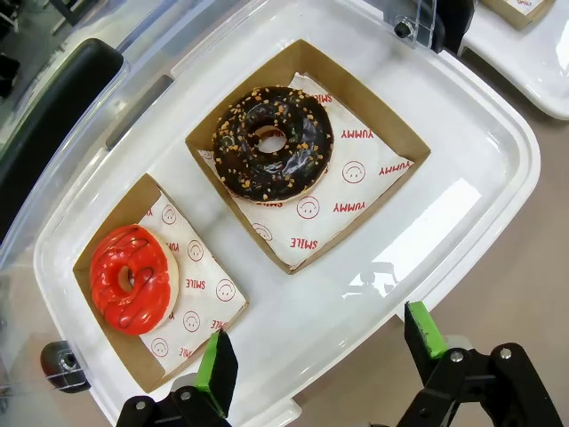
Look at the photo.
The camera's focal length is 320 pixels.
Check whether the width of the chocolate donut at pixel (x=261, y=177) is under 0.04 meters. No
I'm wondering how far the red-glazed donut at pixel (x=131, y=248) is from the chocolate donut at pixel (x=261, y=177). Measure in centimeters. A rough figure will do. About 12 centimeters
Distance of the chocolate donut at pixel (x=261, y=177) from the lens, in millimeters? About 227 millimeters
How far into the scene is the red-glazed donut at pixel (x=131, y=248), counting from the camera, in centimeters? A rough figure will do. About 25 centimeters
